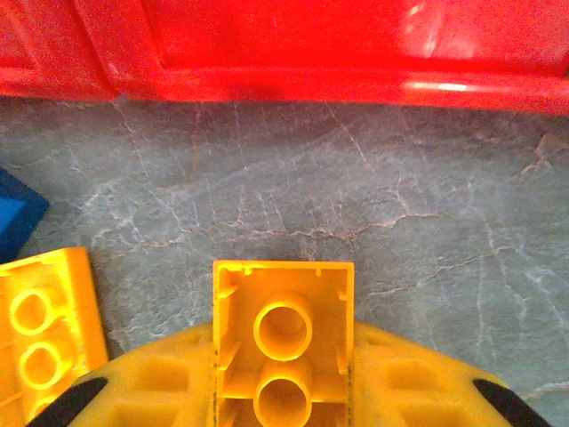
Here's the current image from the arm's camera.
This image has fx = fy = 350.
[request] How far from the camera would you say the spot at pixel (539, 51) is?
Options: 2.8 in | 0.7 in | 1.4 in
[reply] 2.8 in
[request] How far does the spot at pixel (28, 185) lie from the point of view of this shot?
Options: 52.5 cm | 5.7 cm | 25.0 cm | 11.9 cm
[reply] 11.9 cm
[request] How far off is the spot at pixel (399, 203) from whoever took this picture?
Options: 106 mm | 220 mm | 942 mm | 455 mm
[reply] 106 mm
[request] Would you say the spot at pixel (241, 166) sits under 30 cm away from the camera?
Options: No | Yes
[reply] Yes
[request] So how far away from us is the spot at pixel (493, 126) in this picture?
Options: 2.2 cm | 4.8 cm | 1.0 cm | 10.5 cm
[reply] 10.5 cm
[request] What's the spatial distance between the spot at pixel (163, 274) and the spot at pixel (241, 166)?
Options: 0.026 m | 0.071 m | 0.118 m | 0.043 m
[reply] 0.043 m
